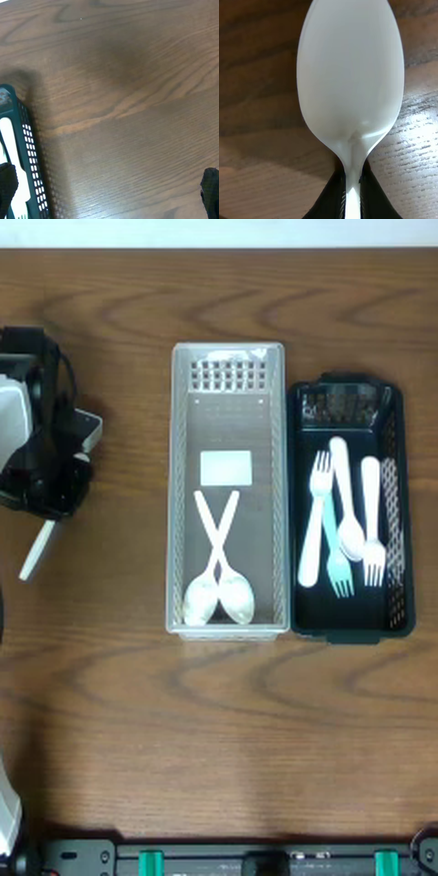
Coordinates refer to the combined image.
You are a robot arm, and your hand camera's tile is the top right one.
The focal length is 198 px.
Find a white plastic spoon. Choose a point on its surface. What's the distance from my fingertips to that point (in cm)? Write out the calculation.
Where the fingertips would meet: pixel (348, 179), depth ≈ 9.5 cm
White plastic spoon: pixel (350, 72), depth ≈ 6.7 cm
Ahead = object depth − fingertip depth = 6.7 − 9.5 = -2.8 cm
Right of the fingertips ≈ 0.1 cm
Down from the fingertips ≈ -4.6 cm
Straight-line distance = √(ahead² + right² + down²) = √((-2.8)² + 0.1² + (-4.6)²) = 5.4 cm
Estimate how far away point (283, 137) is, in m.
0.09
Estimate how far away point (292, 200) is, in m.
0.10
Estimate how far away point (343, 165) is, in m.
0.09
